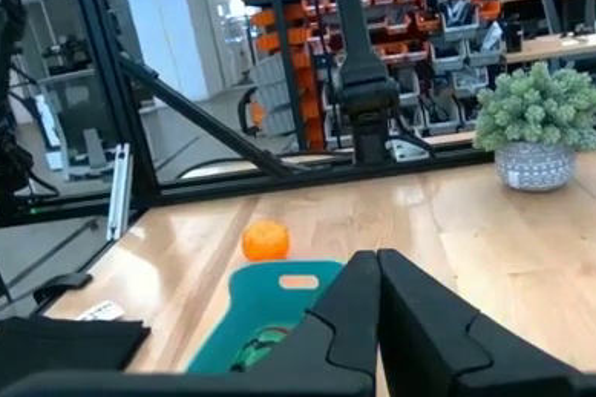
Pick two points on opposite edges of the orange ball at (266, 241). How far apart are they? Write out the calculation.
Physical span ≈ 4.8 cm
Edge pixels: (242, 241), (288, 241)
Span in the image = 288 - 242 = 46 px
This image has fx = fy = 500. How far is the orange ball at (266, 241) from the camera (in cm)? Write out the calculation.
Depth = focal length * physical span / span in the image = 500 * 4.8 / 46 = 52.2 cm
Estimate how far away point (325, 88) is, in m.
2.424
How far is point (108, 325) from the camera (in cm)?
44.4
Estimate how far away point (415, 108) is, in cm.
224.8
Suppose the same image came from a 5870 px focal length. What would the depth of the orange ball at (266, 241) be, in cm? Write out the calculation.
Depth = focal length * physical span / span in the image = 5870 * 4.8 / 46 = 612.5 cm
